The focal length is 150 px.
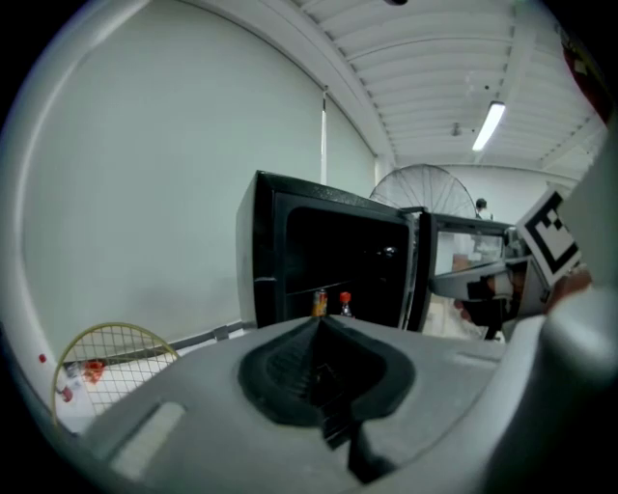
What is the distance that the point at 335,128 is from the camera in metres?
1.257

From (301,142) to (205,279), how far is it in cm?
107.9

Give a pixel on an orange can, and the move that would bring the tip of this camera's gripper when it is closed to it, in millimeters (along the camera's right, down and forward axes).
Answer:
[320, 303], offset (3, 156, 376)

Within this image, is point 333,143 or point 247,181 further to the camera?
point 333,143

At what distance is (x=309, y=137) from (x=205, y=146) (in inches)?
31.12

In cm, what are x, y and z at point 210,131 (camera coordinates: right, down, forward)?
(-50.2, -53.0, 48.9)

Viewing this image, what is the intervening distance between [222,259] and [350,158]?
1.623 m

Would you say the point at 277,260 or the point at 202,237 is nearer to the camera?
the point at 277,260

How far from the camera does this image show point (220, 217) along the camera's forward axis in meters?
0.611

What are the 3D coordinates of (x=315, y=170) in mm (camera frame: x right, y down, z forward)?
(-13, -595, 1097)

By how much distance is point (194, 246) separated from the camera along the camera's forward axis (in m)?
0.530

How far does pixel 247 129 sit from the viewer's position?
631 mm

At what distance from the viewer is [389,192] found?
724 mm

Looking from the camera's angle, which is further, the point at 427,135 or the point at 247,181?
the point at 427,135

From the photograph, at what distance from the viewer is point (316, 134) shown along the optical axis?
105.6 cm

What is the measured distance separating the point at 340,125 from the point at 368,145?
87.7cm

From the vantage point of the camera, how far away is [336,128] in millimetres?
1271

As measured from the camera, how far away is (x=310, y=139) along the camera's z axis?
1.015m
